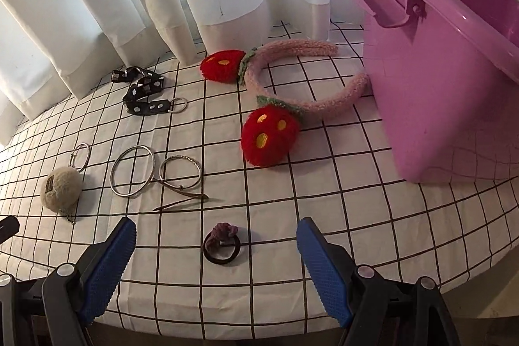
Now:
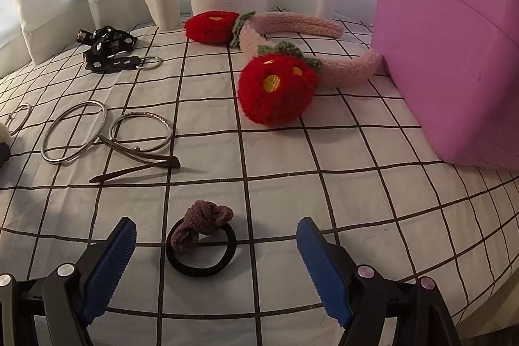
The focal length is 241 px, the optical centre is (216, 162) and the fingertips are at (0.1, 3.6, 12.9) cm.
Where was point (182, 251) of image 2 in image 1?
[211, 250]
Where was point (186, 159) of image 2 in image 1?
[211, 192]
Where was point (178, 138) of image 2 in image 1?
[206, 176]
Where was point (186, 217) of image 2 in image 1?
[212, 232]
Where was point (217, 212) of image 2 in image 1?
[229, 229]
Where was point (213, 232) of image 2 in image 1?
[228, 240]
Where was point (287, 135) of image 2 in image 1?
[276, 170]
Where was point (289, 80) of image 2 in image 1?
[274, 136]
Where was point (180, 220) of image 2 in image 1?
[209, 234]
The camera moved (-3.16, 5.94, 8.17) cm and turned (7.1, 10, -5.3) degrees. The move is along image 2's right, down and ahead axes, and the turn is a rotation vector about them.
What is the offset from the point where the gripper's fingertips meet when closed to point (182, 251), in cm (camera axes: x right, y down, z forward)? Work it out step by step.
Same point in image 1: (211, 250)
Lens distortion: too large to triangulate
Depth ≈ 11.4 cm
Right of the camera ≈ -1.7 cm
Down from the camera ≈ 4.4 cm
From the fingertips = (right, down, depth) - fingertips = (-1.7, 4.4, 11.4) - (0.1, 3.6, 12.9) = (-1.8, 0.8, -1.5) cm
Is that point where the fingertips would close? yes
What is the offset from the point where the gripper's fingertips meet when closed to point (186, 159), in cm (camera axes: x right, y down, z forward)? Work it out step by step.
Same point in image 1: (211, 192)
Lens distortion: small
With the camera's turn undone = (211, 192) rotated by (-7.1, -10, 5.3) degrees = (163, 221)
Parallax in y = 221 - 159 = 62 px
Pixels from centre = 221 - 162 = 59 px
Depth = (focal length · move down - pixels from centre · move ahead) / parallax = (241 · 5.94 - 59 · 8.17) / 62 = (1431.54 - 482.03) / 62 = 949.51 / 62 = 15.3 cm
Right of the camera = (x - centre x) · depth / focal length = (186 - 216) · 15.3 / 241 = -1.9 cm
Down from the camera = (y - centre y) · depth / focal length = (159 - 162) · 15.3 / 241 = -0.2 cm
From the fingertips = (right, down, depth) - fingertips = (-1.9, -0.2, 15.3) - (0.1, 3.6, 12.9) = (-2.0, -3.8, 2.4) cm
Is that point where the fingertips would close? no
